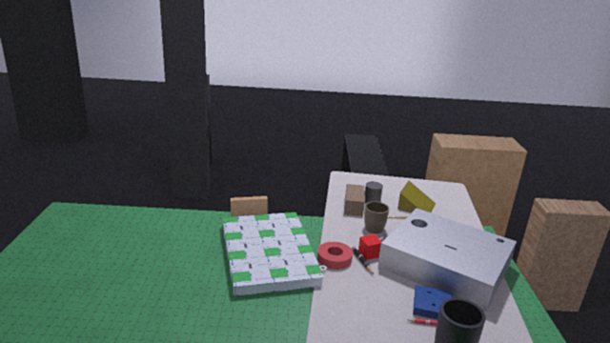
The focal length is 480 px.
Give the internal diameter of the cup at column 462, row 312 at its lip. Approximately 5.8 cm.
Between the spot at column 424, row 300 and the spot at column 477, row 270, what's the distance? Approximately 11.6 cm.
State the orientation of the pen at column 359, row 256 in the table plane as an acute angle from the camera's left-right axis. Approximately 69°.
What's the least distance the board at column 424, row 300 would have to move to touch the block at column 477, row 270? Approximately 0.6 cm.
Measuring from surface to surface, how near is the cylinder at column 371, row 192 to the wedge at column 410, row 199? Approximately 4.6 cm.
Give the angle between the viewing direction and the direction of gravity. Approximately 65°.
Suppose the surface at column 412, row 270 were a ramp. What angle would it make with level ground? Approximately 90°.
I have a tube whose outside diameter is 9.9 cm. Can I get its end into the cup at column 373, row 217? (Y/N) N.
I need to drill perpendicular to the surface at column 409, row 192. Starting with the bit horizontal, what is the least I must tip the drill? Approximately 60°.
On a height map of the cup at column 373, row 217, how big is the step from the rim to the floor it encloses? Approximately 5.1 cm.
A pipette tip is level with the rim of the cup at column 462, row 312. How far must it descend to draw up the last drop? Approximately 7.1 cm.
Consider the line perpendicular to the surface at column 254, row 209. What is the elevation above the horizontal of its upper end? Approximately 0°.
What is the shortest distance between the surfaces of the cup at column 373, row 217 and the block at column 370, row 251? Approximately 5.3 cm.
